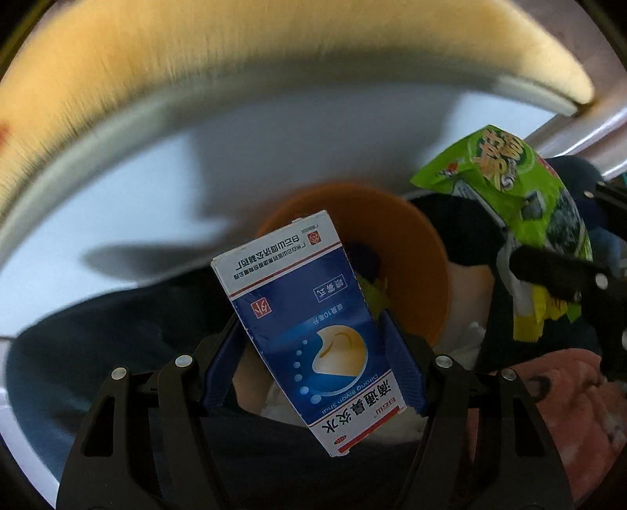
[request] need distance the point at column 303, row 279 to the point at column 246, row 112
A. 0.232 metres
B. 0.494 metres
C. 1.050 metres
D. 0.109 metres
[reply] D
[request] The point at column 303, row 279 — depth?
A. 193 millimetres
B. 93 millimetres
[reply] B
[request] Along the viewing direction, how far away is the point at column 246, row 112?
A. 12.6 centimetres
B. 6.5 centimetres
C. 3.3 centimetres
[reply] A
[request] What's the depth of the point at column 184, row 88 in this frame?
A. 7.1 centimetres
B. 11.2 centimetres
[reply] A
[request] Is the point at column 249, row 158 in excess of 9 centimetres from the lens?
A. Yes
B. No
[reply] A
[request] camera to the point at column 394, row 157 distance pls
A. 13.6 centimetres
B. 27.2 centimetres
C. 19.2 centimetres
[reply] B
